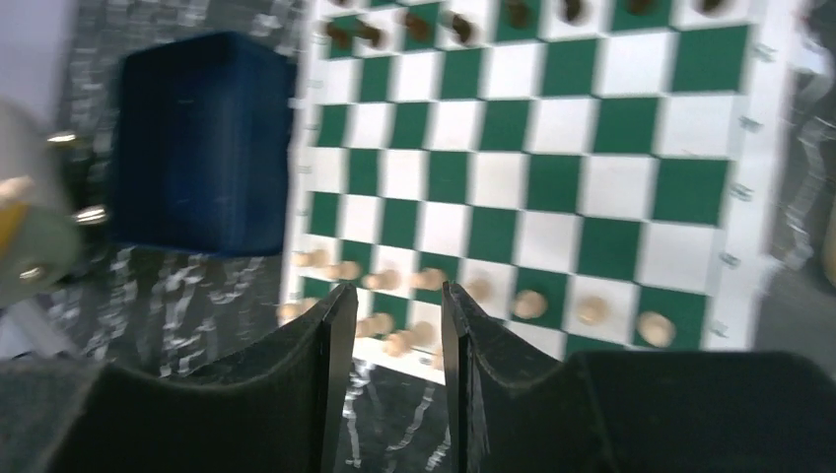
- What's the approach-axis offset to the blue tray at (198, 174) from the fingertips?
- About 25.7 centimetres, forward only.
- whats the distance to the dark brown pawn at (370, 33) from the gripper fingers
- Close to 25.4 centimetres.
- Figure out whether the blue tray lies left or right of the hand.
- Confirmed: left.
